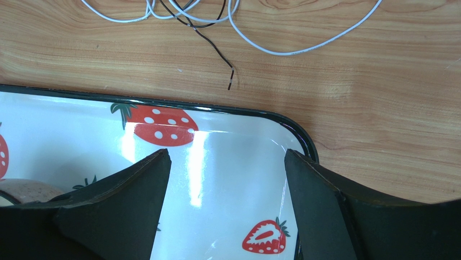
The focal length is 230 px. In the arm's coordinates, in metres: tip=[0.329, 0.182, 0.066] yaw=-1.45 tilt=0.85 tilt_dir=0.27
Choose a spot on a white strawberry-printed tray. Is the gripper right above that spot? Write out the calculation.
White strawberry-printed tray: at (72, 139)
Where the gripper would land: (237, 147)
Gap right in the picture ~ -0.162 m
Gap up in the picture ~ 0.005 m
Picture right, in the arm's axes = (cos(yaw), sin(yaw)) = (cos(-1.45), sin(-1.45)) = (0.121, -0.993)
Picture up, in the arm's axes = (-sin(yaw), cos(yaw)) = (0.993, 0.121)
Move = gap right * picture right + gap up * picture up = -0.162 * (0.121, -0.993) + 0.005 * (0.993, 0.121) = (-0.015, 0.161) m
Target = tip + move = (0.329, 0.182) + (-0.015, 0.161) = (0.314, 0.343) m
Length of the move = sqrt((-0.015)**2 + 0.161**2) = 0.162 m
Lined up (within 0.02 m)? 0.162 >= 0.02, so no
